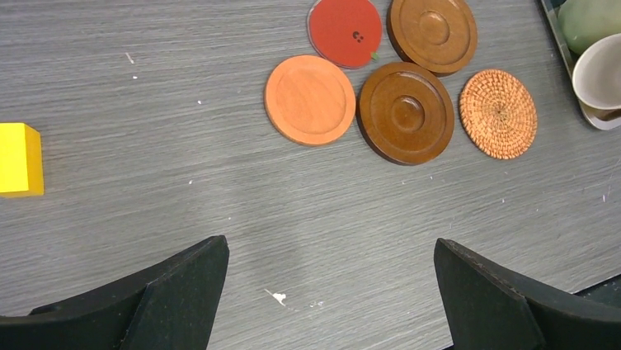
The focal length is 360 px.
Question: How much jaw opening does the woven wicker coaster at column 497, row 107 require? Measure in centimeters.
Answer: approx. 10.6 cm

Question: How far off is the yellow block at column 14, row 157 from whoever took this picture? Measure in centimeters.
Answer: approx. 25.2 cm

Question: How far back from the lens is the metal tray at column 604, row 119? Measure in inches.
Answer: approx. 18.0 in

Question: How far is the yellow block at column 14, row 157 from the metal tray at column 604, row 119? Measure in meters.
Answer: approx. 0.619 m

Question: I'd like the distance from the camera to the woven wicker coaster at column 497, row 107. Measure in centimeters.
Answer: approx. 41.1 cm

